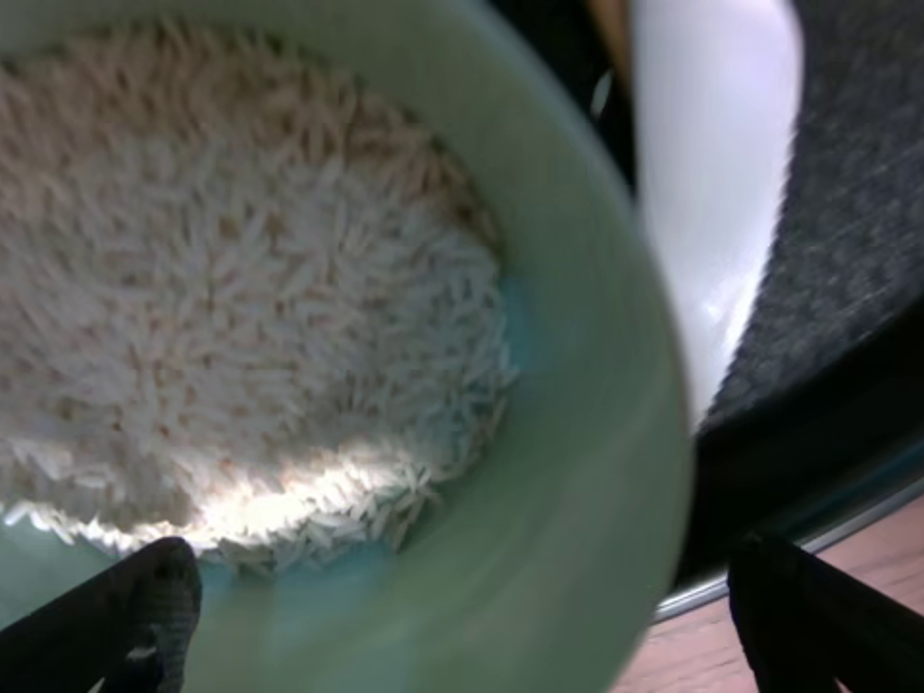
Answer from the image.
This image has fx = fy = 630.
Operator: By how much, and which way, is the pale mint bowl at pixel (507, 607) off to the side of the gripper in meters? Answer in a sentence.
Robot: The lateral shift required before the jaws line up with the pale mint bowl is 0.007 m to the right.
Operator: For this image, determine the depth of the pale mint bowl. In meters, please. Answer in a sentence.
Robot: The distance from the camera to the pale mint bowl is 0.091 m.
